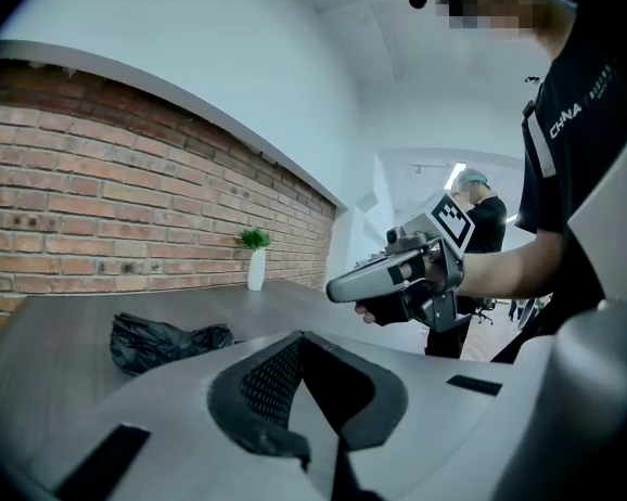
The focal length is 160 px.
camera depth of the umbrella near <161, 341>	7.2 inches
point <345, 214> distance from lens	64.5 inches
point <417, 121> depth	54.5 inches
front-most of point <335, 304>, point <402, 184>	point <335, 304>
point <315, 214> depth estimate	52.8 inches
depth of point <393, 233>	8.6 inches
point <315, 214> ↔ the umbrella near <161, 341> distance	50.0 inches
